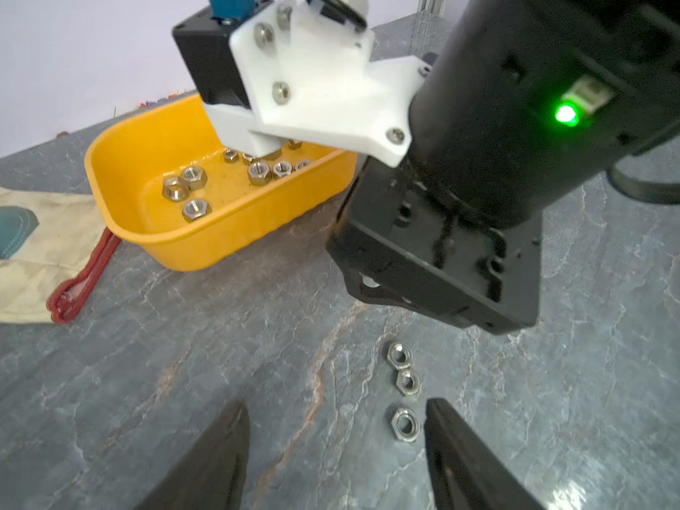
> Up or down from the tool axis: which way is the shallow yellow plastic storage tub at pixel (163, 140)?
Shift up.
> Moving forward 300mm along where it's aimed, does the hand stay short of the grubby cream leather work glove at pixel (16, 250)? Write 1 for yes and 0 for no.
0
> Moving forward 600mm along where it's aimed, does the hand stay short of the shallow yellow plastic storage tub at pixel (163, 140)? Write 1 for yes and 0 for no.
0
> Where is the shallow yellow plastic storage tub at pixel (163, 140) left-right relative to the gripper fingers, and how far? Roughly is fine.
Close to 7in to the left.
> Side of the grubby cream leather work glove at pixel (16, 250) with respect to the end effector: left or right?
Hmm, left.
